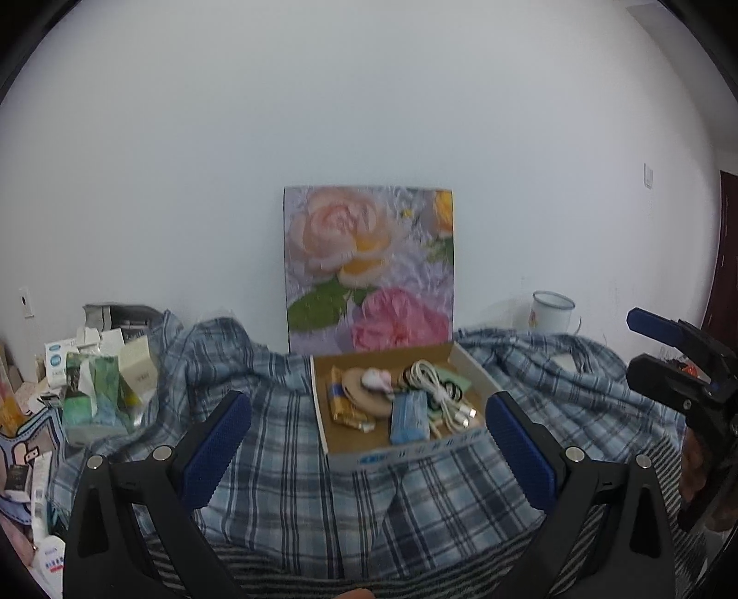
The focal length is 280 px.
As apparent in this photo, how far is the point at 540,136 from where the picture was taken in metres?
0.481

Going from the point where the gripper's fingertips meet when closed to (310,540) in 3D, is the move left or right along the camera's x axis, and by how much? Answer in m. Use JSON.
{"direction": "left", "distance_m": 0.054}

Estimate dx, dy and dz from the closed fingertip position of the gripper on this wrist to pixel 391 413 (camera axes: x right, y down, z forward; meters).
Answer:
(0.028, 0.092, 0.207)

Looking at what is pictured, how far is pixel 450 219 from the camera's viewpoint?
47.9 centimetres

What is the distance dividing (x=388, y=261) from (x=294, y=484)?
36.4 cm

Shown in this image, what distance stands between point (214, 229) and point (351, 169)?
0.266 metres

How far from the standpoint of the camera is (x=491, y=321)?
629mm

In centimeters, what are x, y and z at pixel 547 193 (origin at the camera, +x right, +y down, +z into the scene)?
(42.5, -28.0, 53.6)

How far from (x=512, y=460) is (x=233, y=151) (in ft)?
1.767

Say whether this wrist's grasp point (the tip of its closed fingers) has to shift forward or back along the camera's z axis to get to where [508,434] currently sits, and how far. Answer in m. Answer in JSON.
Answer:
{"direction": "back", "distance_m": 0.048}

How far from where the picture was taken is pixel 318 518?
21.7 cm

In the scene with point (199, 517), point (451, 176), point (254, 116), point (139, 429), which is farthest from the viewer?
point (451, 176)

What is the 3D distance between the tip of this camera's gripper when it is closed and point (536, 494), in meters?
0.089

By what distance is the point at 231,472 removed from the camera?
25.1 cm

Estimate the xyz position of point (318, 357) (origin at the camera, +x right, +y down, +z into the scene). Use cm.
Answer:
(-7.3, 6.8, 40.8)

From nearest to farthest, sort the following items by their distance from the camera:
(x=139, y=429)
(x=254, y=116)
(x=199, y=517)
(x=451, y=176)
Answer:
(x=199, y=517), (x=139, y=429), (x=254, y=116), (x=451, y=176)

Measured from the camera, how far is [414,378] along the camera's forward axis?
36.7cm

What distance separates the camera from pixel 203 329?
38.7 centimetres

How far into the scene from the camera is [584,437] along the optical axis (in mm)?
282

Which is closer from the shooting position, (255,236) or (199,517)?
(199,517)

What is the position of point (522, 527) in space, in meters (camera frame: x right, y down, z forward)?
(0.153, 0.216, 0.189)

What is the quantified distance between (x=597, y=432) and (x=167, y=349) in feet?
2.209

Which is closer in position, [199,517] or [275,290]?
[199,517]

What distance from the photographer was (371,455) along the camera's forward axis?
10.33 inches

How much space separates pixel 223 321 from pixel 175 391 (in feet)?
0.560

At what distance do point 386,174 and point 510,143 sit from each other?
0.984ft
